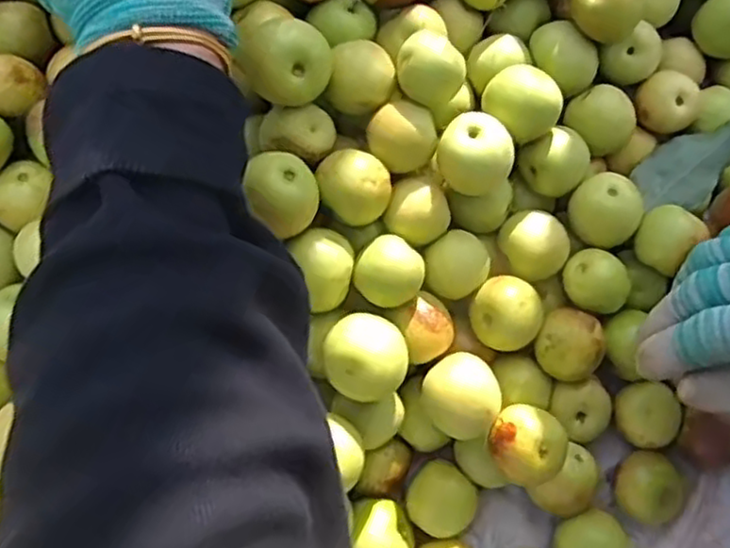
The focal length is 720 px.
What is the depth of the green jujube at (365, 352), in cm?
33.1
